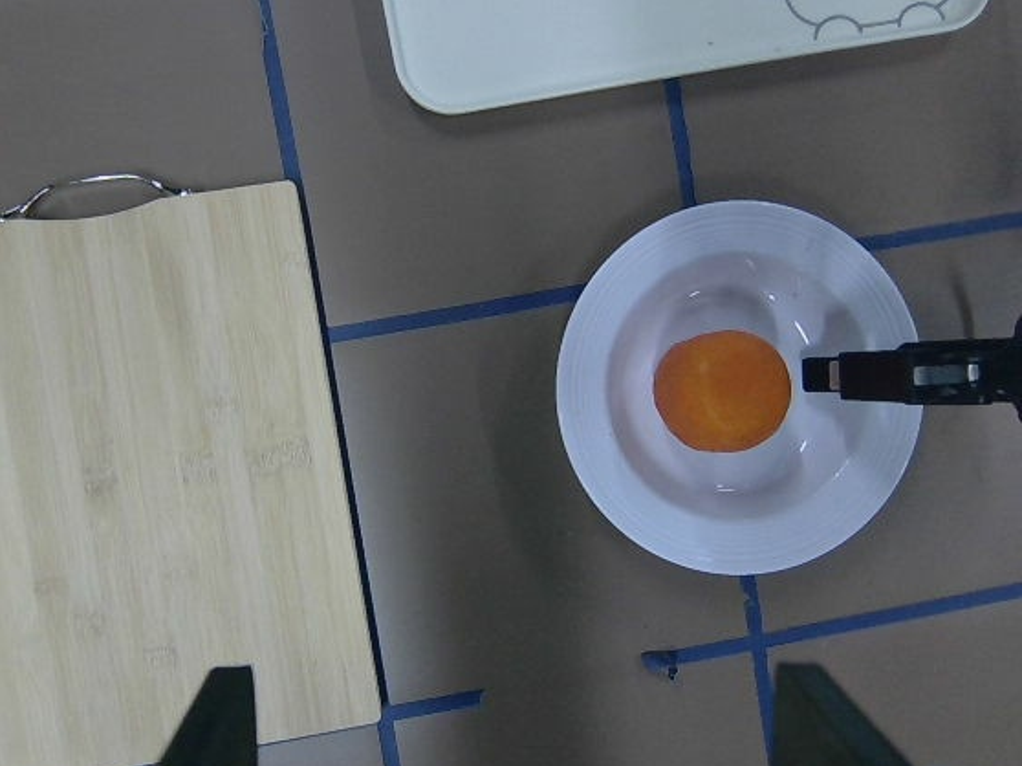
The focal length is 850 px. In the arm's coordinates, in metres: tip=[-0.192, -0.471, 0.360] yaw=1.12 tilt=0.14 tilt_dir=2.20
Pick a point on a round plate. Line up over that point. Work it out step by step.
Round plate: pixel (619, 470)
Where the gripper would land: (426, 483)
Error right in the picture ~ 0.115 m
Error up in the picture ~ 0.009 m
Picture right, in the arm's axes = (cos(yaw), sin(yaw)) = (cos(1.12), sin(1.12)) = (0.436, 0.900)
Picture up, in the arm's axes = (-sin(yaw), cos(yaw)) = (-0.900, 0.436)
Move = error right * picture right + error up * picture up = 0.115 * (0.436, 0.900) + 0.009 * (-0.900, 0.436) = (0.042, 0.107) m
New position = tip + move = (-0.192, -0.471) + (0.042, 0.107) = (-0.150, -0.364) m
Distance to move = sqrt(0.042**2 + 0.107**2) = 0.115 m
Lined up before moving (within 0.02 m)? 0.115 >= 0.02, so no
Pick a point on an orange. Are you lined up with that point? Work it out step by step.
Orange: pixel (722, 391)
Where the gripper would land: (426, 483)
Error right in the picture ~ 0.160 m
Error up in the picture ~ 0.055 m
Picture right, in the arm's axes = (cos(yaw), sin(yaw)) = (cos(1.12), sin(1.12)) = (0.436, 0.900)
Picture up, in the arm's axes = (-sin(yaw), cos(yaw)) = (-0.900, 0.436)
Move = error right * picture right + error up * picture up = 0.160 * (0.436, 0.900) + 0.055 * (-0.900, 0.436) = (0.020, 0.168) m
New position = tip + move = (-0.192, -0.471) + (0.020, 0.168) = (-0.172, -0.303) m
Distance to move = sqrt(0.020**2 + 0.168**2) = 0.169 m
Lined up (within 0.02 m)? 0.169 >= 0.02, so no
